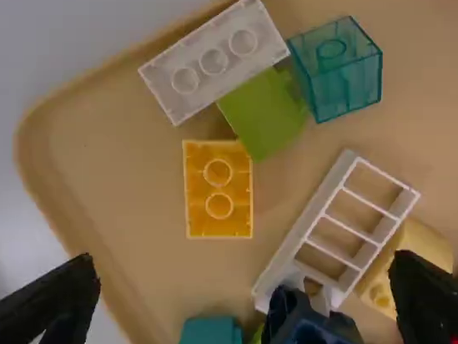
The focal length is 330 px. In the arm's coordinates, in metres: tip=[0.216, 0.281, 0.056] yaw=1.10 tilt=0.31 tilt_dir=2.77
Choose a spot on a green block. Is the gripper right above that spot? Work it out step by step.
Green block: pixel (261, 115)
Spot straight below the gripper: (248, 203)
Gap right in the image ≈ 0.006 m
Gap up in the image ≈ 0.043 m
Image right, in the arm's axes = (cos(yaw), sin(yaw)) = (cos(1.10), sin(1.10)) = (0.454, 0.891)
Image up, in the arm's axes = (-sin(yaw), cos(yaw)) = (-0.891, 0.454)
Move = gap right · image right + gap up · image up = 0.006 · (0.454, 0.891) + 0.043 · (-0.891, 0.454) = (-0.036, 0.025) m
Goal = tip + move = (0.216, 0.281) + (-0.036, 0.025) = (0.180, 0.306) m
Length of the move = √((-0.036)² + 0.025²) = 0.044 m
Lined up (within 0.02 m)? 0.044 ≥ 0.02, so no
